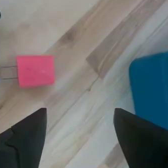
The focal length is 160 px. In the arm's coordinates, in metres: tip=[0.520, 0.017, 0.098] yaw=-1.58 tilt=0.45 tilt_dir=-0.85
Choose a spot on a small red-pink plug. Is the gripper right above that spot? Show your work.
Small red-pink plug: pixel (35, 71)
Going straight down, the gripper lands at: (46, 95)
Offset right in the image ≈ -0.018 m
Offset up in the image ≈ 0.030 m
Image right, in the arm's axes = (cos(yaw), sin(yaw)) = (cos(-1.58), sin(-1.58)) = (-0.009, -1.000)
Image up, in the arm's axes = (-sin(yaw), cos(yaw)) = (1.000, -0.009)
Move = offset right * image right + offset up * image up = -0.018 * (-0.009, -1.000) + 0.030 * (1.000, -0.009) = (0.030, 0.018) m
Goal = tip + move = (0.520, 0.017) + (0.030, 0.018) = (0.550, 0.035) m
Length of the move = sqrt(0.030^2 + 0.018^2) = 0.035 m
Lined up (within 0.02 m)? 0.035 >= 0.02, so no
